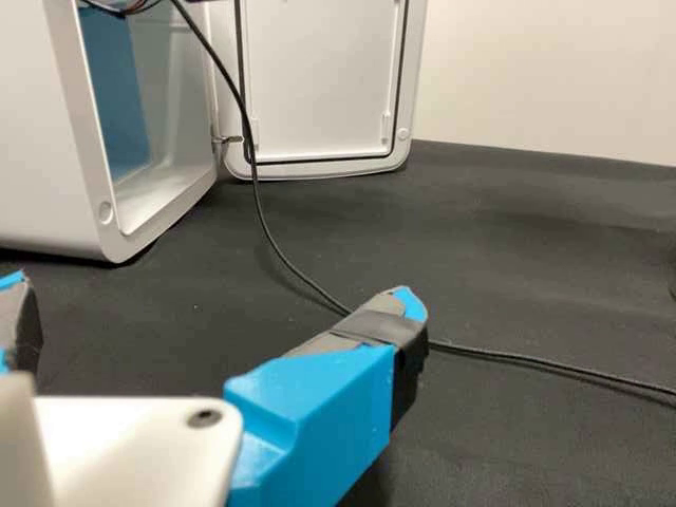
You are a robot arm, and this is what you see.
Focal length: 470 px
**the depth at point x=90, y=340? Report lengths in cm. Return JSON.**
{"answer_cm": 33.0}

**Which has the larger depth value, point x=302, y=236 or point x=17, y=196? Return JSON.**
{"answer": "point x=302, y=236"}

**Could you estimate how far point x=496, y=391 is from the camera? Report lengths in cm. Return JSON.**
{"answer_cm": 30.1}

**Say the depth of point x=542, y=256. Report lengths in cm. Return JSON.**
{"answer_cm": 46.9}

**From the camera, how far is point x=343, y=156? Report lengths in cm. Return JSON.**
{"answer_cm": 65.3}

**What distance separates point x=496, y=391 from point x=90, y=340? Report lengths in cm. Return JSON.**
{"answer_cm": 27.4}

